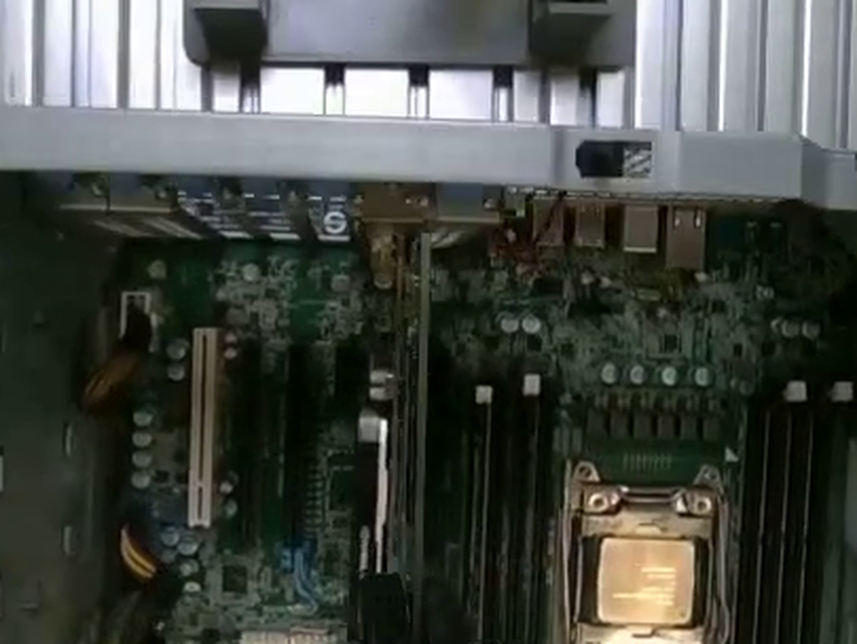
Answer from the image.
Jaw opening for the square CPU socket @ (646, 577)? 4.5 centimetres
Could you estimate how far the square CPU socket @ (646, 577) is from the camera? 36.7 centimetres
